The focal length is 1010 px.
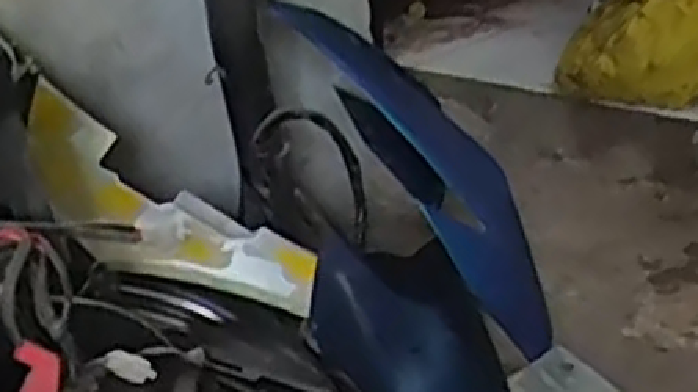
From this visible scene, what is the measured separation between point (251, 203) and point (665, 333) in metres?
0.514

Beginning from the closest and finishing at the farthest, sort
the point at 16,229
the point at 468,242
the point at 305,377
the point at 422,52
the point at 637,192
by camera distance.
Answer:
the point at 16,229 < the point at 305,377 < the point at 468,242 < the point at 637,192 < the point at 422,52

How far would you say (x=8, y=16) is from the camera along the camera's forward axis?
1.024 m

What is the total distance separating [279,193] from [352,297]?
20.6 centimetres

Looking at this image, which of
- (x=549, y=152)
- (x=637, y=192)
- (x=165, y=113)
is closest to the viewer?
(x=165, y=113)

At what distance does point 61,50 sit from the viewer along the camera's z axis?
41.89 inches

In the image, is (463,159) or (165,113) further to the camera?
(165,113)

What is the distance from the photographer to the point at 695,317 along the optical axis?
1.208 metres

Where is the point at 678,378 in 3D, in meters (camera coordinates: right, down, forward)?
(0.367, 0.204, 1.109)

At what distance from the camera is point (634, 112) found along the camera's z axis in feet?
5.112

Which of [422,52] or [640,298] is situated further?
[422,52]

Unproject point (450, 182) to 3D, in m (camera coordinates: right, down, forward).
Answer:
(0.107, -0.014, 1.055)

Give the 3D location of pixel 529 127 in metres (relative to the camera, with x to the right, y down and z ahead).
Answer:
(0.306, -0.116, 1.688)

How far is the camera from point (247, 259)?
3.196 ft

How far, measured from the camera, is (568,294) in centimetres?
130.9

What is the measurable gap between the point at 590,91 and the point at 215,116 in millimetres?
683

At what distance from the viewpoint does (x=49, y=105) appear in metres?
0.942

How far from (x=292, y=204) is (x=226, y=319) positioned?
0.190 m

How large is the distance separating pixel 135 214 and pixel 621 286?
67.9cm

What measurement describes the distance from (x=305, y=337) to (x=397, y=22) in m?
1.243

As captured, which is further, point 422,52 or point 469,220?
point 422,52

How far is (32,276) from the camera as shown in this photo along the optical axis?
69.4 cm

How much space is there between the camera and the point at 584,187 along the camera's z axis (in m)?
1.539
